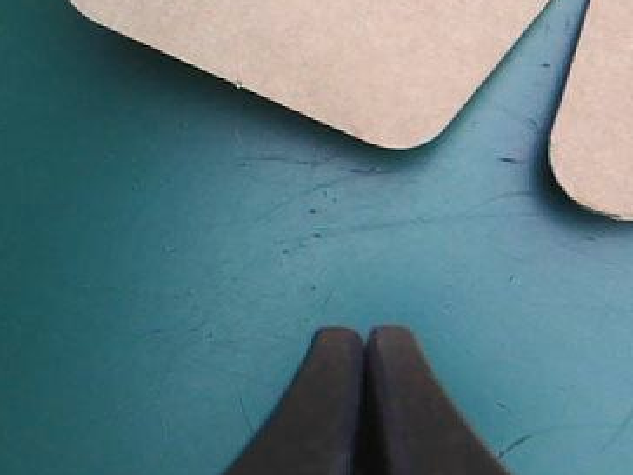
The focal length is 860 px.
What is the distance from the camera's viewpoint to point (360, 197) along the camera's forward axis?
0.931 feet

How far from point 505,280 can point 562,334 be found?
2.5 cm

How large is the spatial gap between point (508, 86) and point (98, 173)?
0.14 m

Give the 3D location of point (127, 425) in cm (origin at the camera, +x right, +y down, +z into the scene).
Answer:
(-5.9, 5.9, 28.2)

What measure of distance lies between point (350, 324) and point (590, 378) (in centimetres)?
7.8

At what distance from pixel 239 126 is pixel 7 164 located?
0.08 metres

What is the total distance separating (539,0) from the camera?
27.9 centimetres

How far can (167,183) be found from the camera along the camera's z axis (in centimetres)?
28.7

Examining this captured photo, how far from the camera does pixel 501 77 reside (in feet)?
0.93

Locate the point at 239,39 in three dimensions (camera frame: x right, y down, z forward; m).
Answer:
(-0.024, -0.062, 0.267)

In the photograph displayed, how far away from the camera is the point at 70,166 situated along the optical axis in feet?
0.95

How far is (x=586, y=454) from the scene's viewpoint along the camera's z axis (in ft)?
0.90

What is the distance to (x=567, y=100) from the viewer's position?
0.28 metres

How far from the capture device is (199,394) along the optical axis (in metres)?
0.28

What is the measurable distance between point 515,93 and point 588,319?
7.8cm

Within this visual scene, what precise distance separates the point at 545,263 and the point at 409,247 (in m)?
0.04

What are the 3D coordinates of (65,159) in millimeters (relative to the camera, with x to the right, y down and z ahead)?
(-84, -26, 290)

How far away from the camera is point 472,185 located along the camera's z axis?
28.2cm
